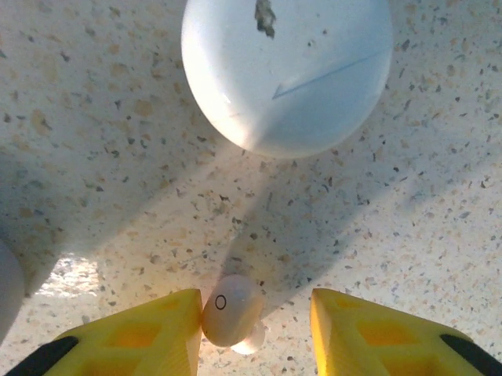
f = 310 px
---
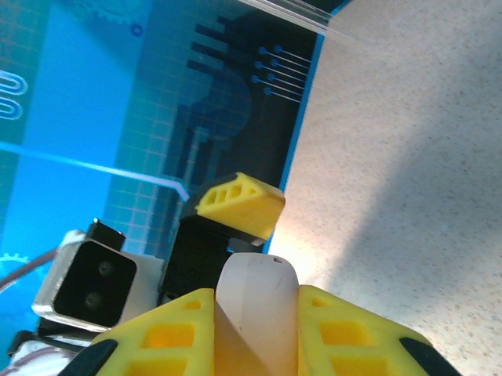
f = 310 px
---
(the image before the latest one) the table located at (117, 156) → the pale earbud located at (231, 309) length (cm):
5.1
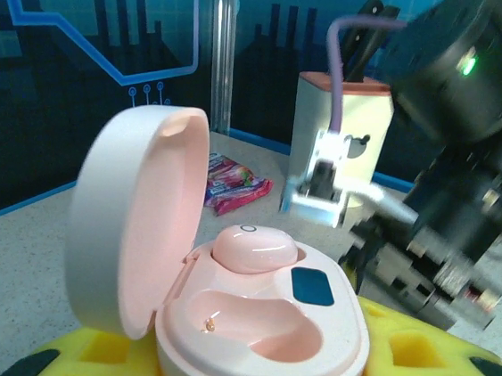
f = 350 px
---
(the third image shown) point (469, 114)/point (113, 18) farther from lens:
point (113, 18)
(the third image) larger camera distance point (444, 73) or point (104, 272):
point (444, 73)
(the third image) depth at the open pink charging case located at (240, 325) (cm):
6.5
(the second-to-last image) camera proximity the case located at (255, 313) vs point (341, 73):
case located at (255, 313)
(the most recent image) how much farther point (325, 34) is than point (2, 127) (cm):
20.7
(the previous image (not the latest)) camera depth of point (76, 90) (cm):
68.0
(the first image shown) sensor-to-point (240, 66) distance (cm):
6.1
